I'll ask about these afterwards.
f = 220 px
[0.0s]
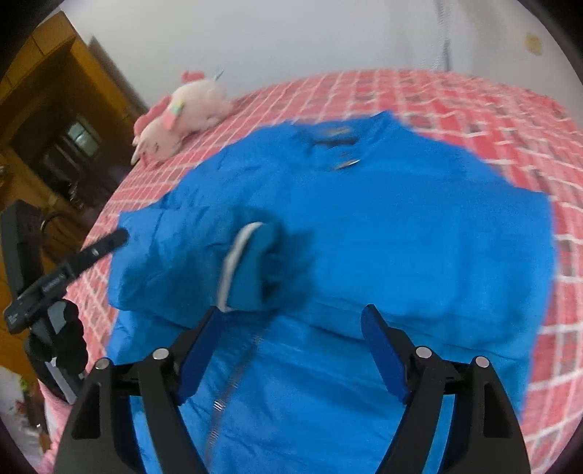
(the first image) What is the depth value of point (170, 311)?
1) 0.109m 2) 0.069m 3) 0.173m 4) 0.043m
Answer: 3
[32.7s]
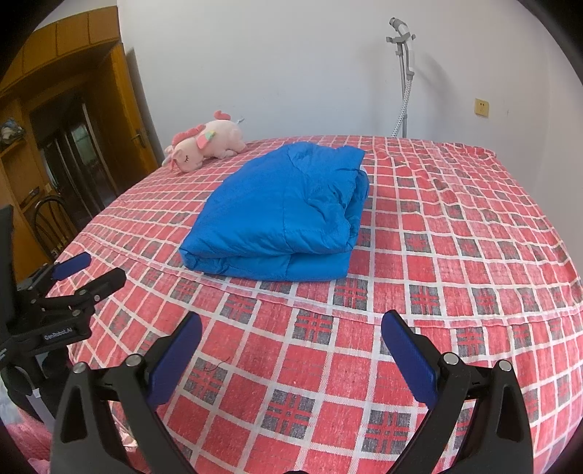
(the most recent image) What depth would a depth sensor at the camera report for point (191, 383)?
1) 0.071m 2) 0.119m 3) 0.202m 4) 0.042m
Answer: 3
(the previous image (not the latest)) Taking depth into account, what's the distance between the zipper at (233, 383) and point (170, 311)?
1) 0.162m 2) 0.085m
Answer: 2
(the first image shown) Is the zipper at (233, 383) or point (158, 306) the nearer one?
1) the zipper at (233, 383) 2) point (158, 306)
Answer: 1
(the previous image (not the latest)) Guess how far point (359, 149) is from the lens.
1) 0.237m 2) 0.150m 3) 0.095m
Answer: 1
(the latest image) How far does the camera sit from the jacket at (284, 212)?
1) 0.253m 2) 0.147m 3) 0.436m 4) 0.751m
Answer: 1
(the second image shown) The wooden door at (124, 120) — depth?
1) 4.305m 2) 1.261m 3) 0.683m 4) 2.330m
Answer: 2
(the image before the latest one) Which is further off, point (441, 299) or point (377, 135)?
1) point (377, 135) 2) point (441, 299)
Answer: 1
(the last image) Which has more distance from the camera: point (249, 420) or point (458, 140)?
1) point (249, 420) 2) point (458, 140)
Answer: 2
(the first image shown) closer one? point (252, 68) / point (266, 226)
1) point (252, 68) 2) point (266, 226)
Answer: 2
